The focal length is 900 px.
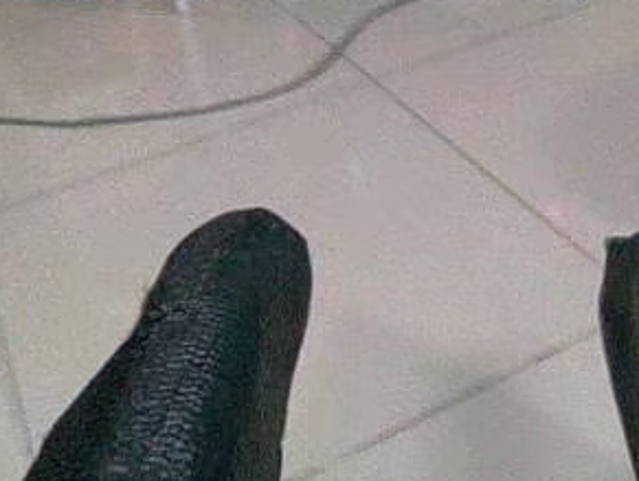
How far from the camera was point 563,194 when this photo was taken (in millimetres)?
995

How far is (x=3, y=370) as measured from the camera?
924 millimetres

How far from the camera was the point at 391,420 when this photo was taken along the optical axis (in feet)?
2.646

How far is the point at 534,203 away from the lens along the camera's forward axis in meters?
0.989

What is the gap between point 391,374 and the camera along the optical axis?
33.23 inches

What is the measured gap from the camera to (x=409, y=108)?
1.176 m

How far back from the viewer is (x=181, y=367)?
0.220 ft

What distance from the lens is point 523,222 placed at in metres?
0.966

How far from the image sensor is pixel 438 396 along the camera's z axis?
81.9cm
